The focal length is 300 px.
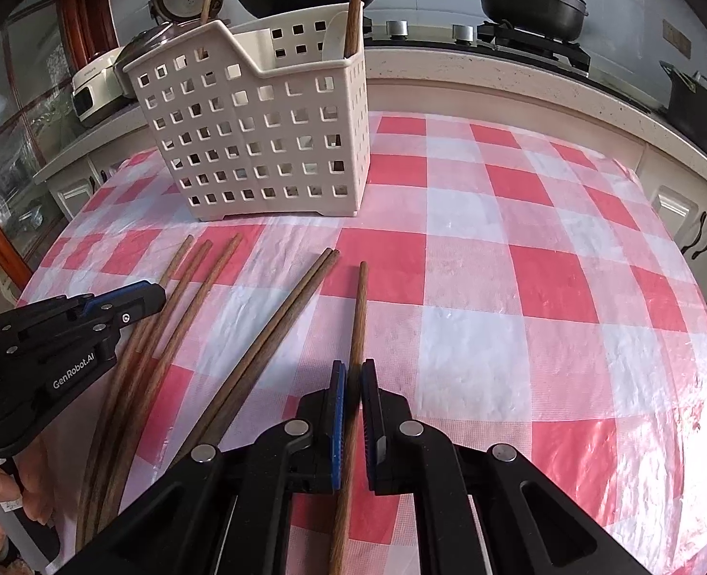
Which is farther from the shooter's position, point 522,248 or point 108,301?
point 522,248

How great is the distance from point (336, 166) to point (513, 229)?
5.09 inches

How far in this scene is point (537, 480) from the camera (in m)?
0.051

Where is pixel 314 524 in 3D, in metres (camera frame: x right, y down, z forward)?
(-0.015, 0.094, 0.090)

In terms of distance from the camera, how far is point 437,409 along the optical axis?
118mm

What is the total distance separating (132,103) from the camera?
509mm

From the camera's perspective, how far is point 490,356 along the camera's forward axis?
0.431ft

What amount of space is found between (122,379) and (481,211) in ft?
0.887

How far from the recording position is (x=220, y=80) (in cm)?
12.8

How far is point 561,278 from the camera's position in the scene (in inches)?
6.16

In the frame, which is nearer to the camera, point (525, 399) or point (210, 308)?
point (525, 399)

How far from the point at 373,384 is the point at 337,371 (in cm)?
1.6

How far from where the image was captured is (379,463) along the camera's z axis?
69 mm

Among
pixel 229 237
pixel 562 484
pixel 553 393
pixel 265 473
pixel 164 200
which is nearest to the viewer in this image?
pixel 265 473

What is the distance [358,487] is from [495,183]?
0.244 meters

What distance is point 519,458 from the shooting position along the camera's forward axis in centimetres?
6.0

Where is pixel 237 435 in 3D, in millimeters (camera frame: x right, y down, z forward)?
(-54, 67, 117)

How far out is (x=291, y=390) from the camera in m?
0.130

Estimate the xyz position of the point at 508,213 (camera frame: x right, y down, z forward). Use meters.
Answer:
(0.118, -0.057, 0.199)

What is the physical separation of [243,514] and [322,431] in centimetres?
3.6

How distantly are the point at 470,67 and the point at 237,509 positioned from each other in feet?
1.346

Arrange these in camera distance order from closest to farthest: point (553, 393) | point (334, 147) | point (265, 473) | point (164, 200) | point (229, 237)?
point (265, 473), point (553, 393), point (334, 147), point (229, 237), point (164, 200)

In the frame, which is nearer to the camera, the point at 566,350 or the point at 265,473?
the point at 265,473
